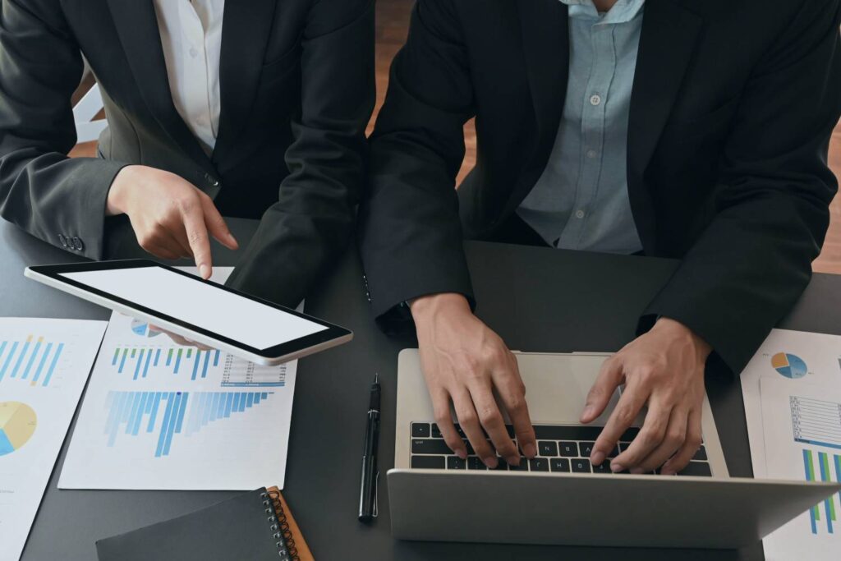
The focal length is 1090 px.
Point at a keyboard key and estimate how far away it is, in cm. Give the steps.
Position in the image: (567, 432)
Edges: (534, 431), (600, 431)
Apparent span = 600 - 534 = 66 px
Physical span ≈ 6.2 cm
Distance = focal length × physical span / apparent span = 1090 × 6.2 / 66 = 102.4 cm
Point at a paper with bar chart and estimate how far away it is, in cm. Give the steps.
Position in the image: (178, 417)
Edges: (79, 416), (289, 417)
Apparent span = √((289 - 79)² + (417 - 416)²) = 210 px
Physical span ≈ 19.6 cm
Distance = focal length × physical span / apparent span = 1090 × 19.6 / 210 = 101.7 cm
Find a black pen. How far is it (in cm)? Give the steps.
Position in the image: (371, 458)
Edges: (365, 521), (376, 374)
Apparent span = √((376 - 365)² + (521 - 374)²) = 147 px
Physical span ≈ 13.2 cm
Distance = focal length × physical span / apparent span = 1090 × 13.2 / 147 = 97.9 cm
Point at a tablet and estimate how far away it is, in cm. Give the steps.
Position in the image: (196, 310)
Edges: (29, 267), (347, 340)
Apparent span = √((347 - 29)² + (340 - 267)²) = 326 px
Physical span ≈ 28.4 cm
Distance = focal length × physical span / apparent span = 1090 × 28.4 / 326 = 95.0 cm
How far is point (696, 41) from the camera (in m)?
1.191
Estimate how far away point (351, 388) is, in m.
1.055
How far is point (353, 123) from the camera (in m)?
1.242
